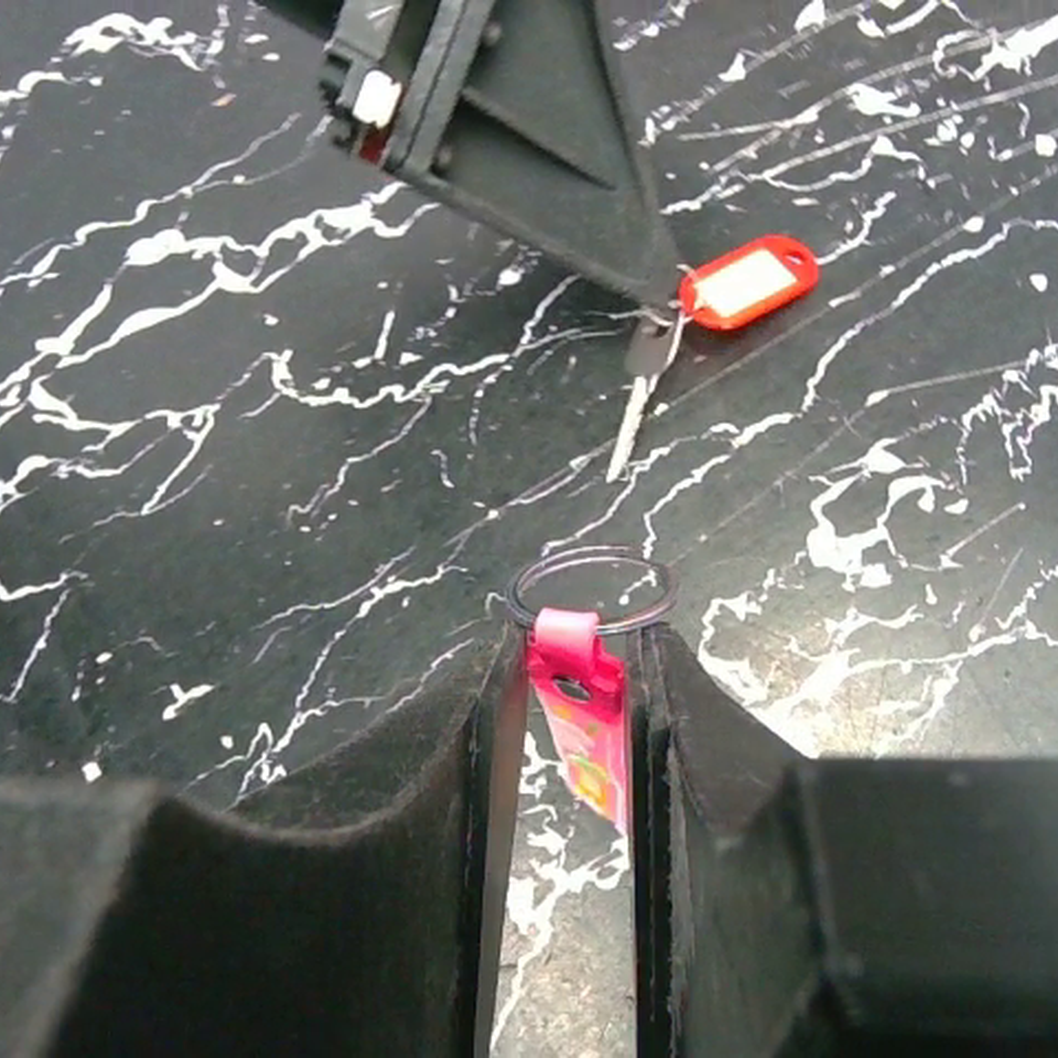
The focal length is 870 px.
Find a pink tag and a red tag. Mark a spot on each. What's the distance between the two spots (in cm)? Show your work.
Pink tag: at (576, 677), depth ≈ 14.1 cm
Red tag: at (772, 270), depth ≈ 25.9 cm
Difference across the image ≈ 11.5 cm
Depth difference = 25.9 - 14.1 = 11.8 cm
Distance = √(difference across the image² + depth difference²) = √(11.5² + 11.8²) = 16.5 cm
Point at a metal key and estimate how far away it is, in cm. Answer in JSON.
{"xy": [655, 342], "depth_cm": 26.1}
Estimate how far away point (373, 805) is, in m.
0.070
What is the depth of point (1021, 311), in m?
0.255
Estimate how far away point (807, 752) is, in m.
0.229
